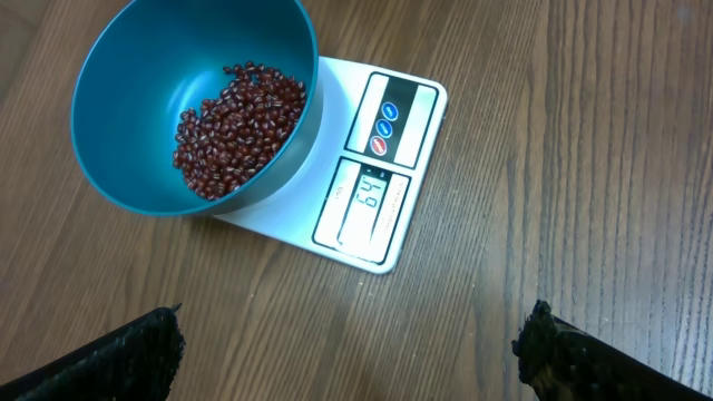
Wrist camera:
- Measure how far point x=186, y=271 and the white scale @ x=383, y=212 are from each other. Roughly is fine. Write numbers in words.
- Seventeen centimetres
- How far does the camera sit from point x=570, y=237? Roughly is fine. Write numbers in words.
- Twenty-five centimetres
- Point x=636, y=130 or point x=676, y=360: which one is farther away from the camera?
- Point x=636, y=130
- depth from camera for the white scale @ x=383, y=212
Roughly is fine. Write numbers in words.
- Twenty-six centimetres
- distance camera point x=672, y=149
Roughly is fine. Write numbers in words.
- Twenty-five centimetres
